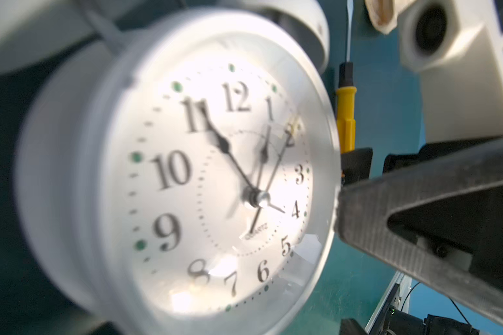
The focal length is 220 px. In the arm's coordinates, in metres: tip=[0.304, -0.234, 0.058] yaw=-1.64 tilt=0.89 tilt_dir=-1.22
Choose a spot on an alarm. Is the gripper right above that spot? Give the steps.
Alarm: at (202, 191)
Spot straight below the gripper: (274, 320)
Gap right in the picture ≈ -0.027 m
Gap up in the picture ≈ 0.055 m
Picture right, in the arm's axes = (cos(yaw), sin(yaw)) = (cos(-1.64), sin(-1.64)) = (-0.069, -0.998)
Picture up, in the arm's axes = (-sin(yaw), cos(yaw)) = (0.998, -0.069)
Move = gap right × picture right + gap up × picture up = -0.027 × (-0.069, -0.998) + 0.055 × (0.998, -0.069) = (0.057, 0.023) m
Goal = tip + move = (0.304, -0.234) + (0.057, 0.023) = (0.361, -0.211) m
Distance to move = √(0.057² + 0.023²) = 0.061 m
Lined up (within 0.02 m)? 0.061 ≥ 0.02, so no
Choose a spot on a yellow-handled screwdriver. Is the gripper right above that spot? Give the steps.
Yellow-handled screwdriver: at (346, 116)
Spot straight below the gripper: (274, 320)
Gap right in the picture ≈ 0.128 m
Gap up in the picture ≈ 0.101 m
Picture right, in the arm's axes = (cos(yaw), sin(yaw)) = (cos(-1.64), sin(-1.64)) = (-0.069, -0.998)
Picture up, in the arm's axes = (-sin(yaw), cos(yaw)) = (0.998, -0.069)
Move = gap right × picture right + gap up × picture up = 0.128 × (-0.069, -0.998) + 0.101 × (0.998, -0.069) = (0.092, -0.135) m
Goal = tip + move = (0.304, -0.234) + (0.092, -0.135) = (0.396, -0.369) m
Distance to move = √(0.092² + (-0.135)²) = 0.163 m
Lined up (within 0.02 m)? 0.163 ≥ 0.02, so no
